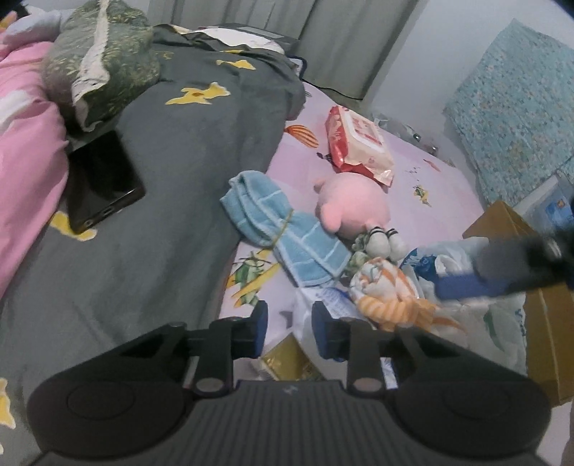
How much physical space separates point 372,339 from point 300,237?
187mm

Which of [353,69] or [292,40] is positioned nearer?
[292,40]

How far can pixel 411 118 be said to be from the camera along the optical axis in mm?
1874

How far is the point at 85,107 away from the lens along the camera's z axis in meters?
0.217

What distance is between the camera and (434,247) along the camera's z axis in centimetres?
33.9

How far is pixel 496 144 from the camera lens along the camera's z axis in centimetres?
117.0

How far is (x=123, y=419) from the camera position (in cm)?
4.1

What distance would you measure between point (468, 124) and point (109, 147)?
6.580ft

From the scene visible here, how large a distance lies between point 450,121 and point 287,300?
2.157 m

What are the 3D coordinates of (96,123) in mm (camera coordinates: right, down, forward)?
(-263, -167, 265)

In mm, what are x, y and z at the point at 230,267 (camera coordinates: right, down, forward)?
(-56, 21, 249)

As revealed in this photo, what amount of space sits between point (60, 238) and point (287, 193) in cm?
26.4

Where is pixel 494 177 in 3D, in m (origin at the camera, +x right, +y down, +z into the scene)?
(1.186, -0.393, 1.182)

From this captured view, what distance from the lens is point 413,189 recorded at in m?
0.503

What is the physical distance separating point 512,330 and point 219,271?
12.58 inches

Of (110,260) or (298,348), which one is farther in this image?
(298,348)

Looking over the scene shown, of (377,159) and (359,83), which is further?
(359,83)

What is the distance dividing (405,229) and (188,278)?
34.4 centimetres

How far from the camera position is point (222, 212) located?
250mm

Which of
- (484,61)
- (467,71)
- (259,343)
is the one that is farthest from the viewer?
(467,71)

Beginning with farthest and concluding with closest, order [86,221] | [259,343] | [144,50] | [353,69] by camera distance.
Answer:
1. [353,69]
2. [144,50]
3. [86,221]
4. [259,343]

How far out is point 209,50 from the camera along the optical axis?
49.7 cm

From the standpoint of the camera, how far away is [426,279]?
0.952ft
